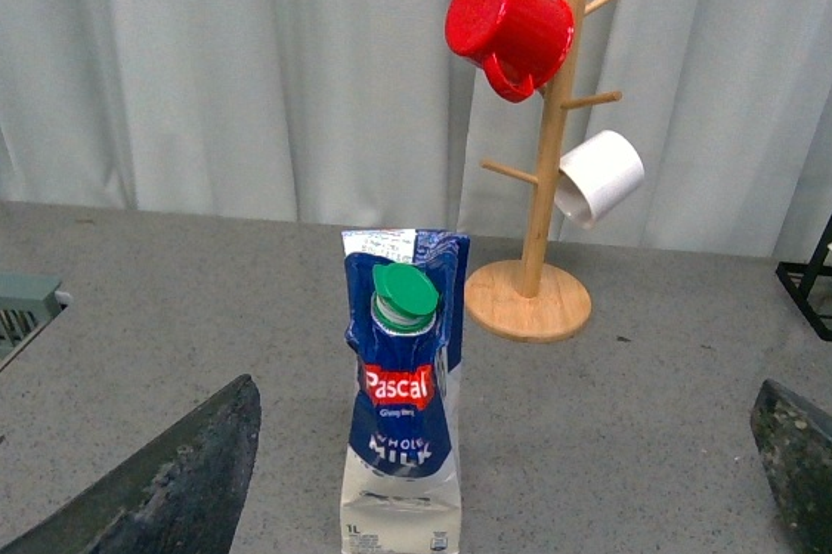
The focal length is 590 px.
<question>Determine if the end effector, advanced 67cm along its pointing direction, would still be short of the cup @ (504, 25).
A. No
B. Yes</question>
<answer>A. No</answer>
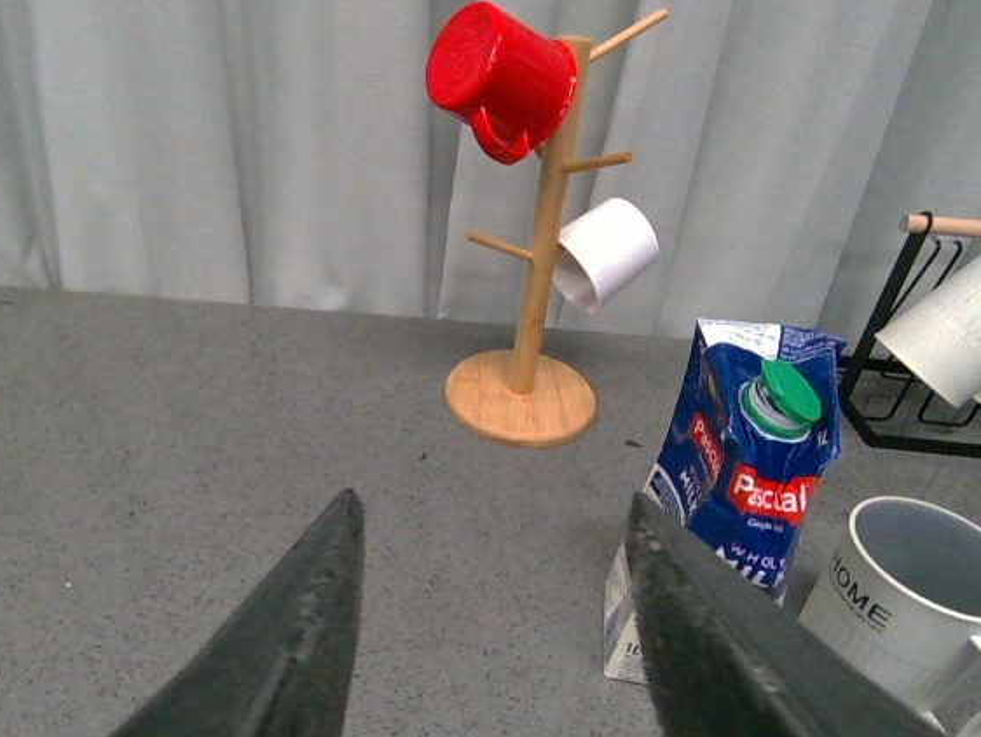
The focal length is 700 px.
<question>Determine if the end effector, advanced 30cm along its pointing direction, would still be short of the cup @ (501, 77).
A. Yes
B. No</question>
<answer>A. Yes</answer>
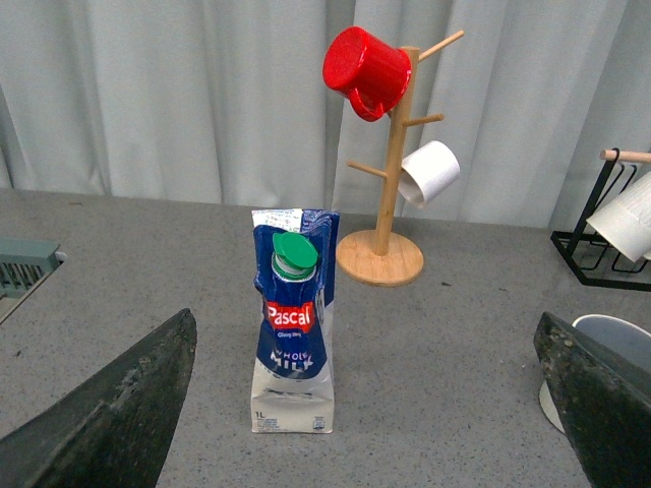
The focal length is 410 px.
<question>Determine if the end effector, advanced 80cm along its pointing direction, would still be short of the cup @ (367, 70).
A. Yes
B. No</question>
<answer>B. No</answer>
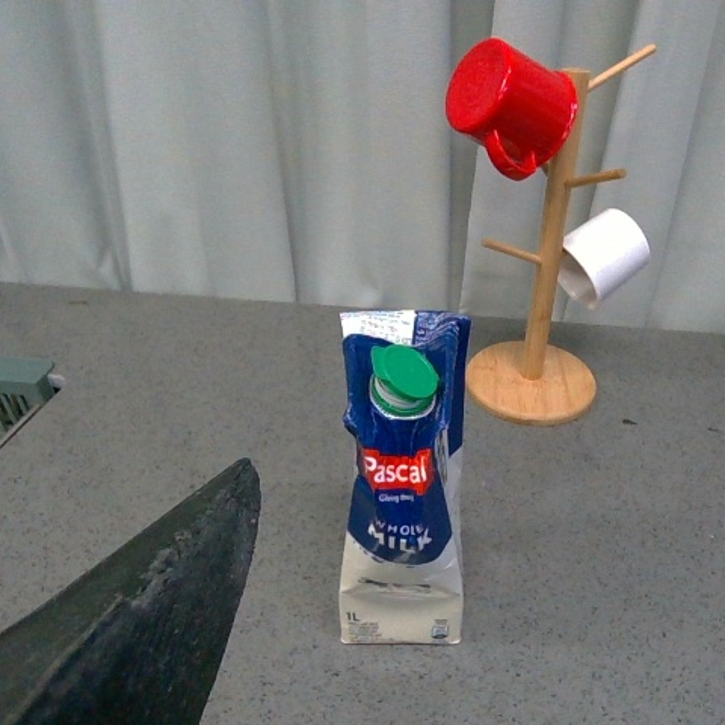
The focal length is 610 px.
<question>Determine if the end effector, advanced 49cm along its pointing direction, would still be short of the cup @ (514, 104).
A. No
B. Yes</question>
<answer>A. No</answer>
